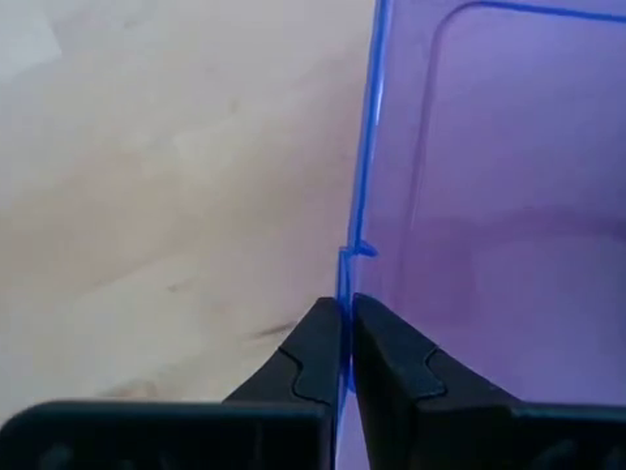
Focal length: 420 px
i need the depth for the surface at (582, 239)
0.200 m

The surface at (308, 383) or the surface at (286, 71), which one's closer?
the surface at (308, 383)

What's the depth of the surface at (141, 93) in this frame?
0.177 m

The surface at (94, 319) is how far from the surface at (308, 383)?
0.163 m

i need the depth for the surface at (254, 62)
0.181 m

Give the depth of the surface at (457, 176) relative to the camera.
0.194 m

